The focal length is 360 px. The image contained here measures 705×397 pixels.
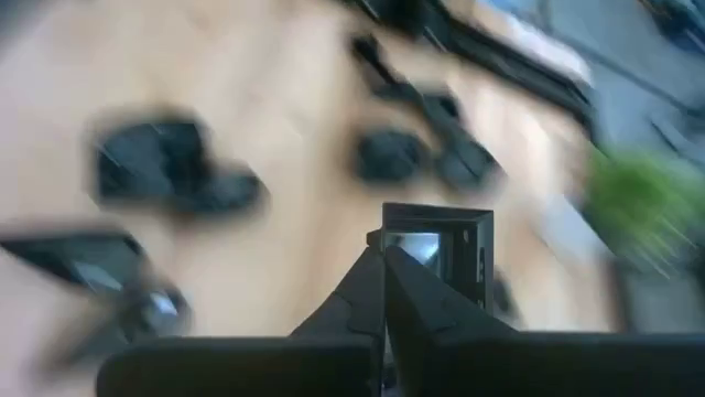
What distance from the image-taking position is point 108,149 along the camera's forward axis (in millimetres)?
281

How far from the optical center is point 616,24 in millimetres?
3010

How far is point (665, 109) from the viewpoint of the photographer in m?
2.70

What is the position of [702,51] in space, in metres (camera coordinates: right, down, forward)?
(3.275, -1.391, 3.305)

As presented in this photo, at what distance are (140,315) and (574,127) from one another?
25.87 inches

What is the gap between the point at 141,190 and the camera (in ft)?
0.93

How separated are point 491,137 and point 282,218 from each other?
32.8cm

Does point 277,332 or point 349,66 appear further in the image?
point 349,66

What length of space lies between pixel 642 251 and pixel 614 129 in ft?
8.19

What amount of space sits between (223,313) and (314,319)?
0.839 ft

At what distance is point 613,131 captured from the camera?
7.612ft

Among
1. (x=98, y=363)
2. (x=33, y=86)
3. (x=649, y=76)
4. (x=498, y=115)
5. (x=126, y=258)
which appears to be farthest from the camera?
(x=649, y=76)

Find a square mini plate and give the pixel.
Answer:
[437, 253]

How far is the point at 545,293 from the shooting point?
422 mm

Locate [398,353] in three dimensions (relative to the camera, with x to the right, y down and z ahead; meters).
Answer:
(0.011, 0.036, 0.083)

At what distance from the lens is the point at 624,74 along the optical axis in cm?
271.2

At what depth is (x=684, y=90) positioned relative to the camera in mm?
2949

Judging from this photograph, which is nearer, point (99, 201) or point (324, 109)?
point (99, 201)
